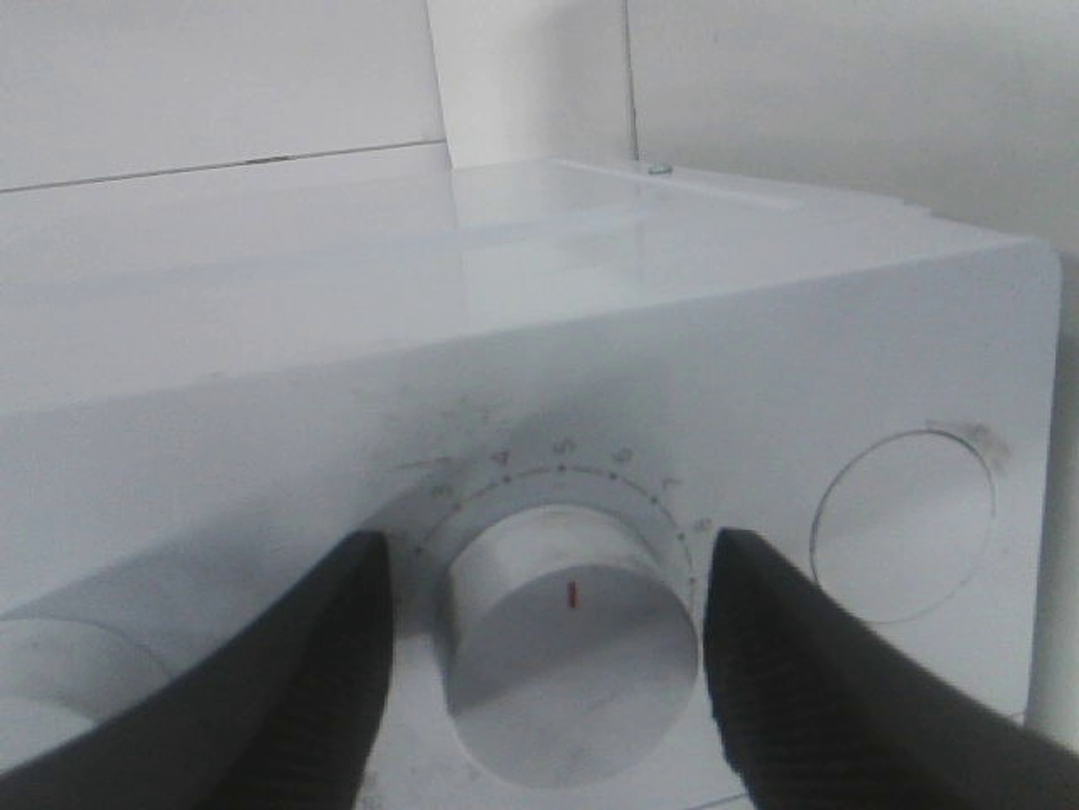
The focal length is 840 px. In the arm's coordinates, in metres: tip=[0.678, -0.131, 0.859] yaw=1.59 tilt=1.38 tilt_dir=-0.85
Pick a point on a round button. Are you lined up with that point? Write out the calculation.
Round button: pixel (570, 675)
Going straight down, the gripper lands at: (541, 592)
Error right in the picture ≈ 0.012 m
Error up in the picture ≈ -0.001 m
Picture right, in the arm's axes = (cos(yaw), sin(yaw)) = (cos(1.59), sin(1.59)) = (-0.019, 1.000)
Picture up, in the arm's axes = (-sin(yaw), cos(yaw)) = (-1.000, -0.019)
Move = error right × picture right + error up × picture up = 0.012 × (-0.019, 1.000) + (-0.001) × (-1.000, -0.019) = (0.001, 0.012) m
Target = tip + move = (0.678, -0.131) + (0.001, 0.012) = (0.679, -0.119) m
Length of the move = √(0.001² + 0.012²) = 0.012 m
Lined up (within 0.02 m)? 0.012 < 0.02, so yes
